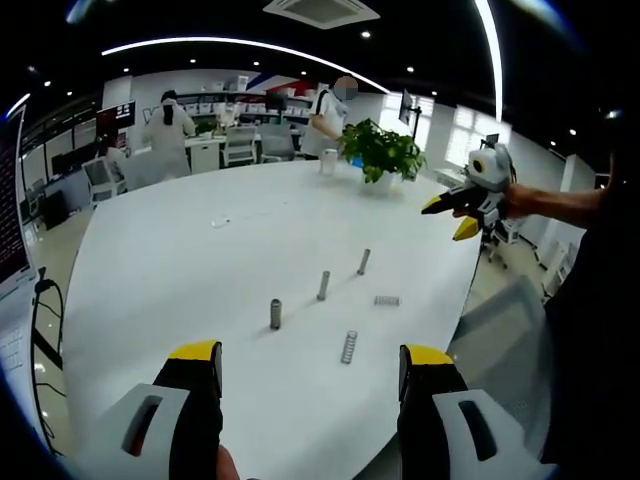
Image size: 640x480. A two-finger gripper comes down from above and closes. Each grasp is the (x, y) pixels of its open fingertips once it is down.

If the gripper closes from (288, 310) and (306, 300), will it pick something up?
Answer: No

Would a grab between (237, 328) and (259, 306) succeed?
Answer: No

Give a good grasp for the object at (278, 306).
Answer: [[264, 319], [286, 311]]

